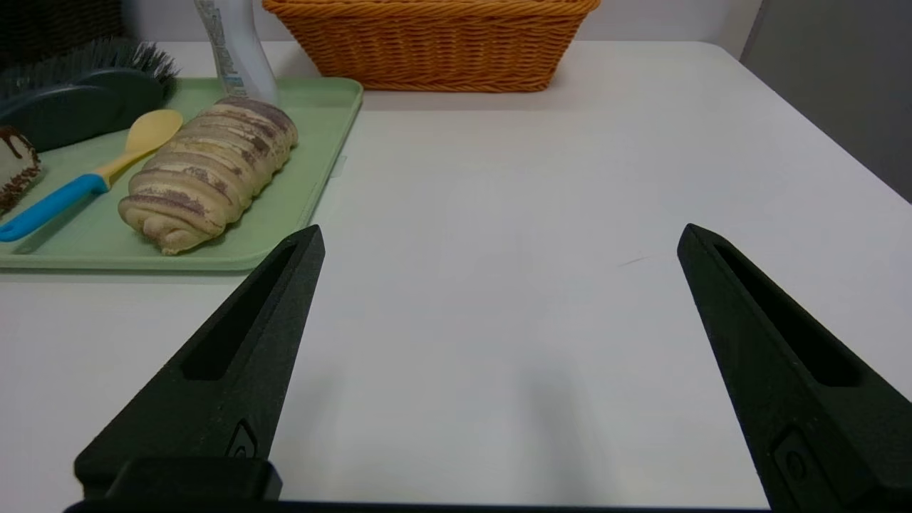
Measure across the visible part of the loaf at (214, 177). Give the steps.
Physical span ≈ 6.4 cm
Edge pixels: (174, 137), (246, 209)
Span in the image = √((246 - 174)² + (209 - 137)²) = 102 px
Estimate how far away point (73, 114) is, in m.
0.37
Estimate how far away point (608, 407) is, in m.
0.20
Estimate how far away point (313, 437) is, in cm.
19.2
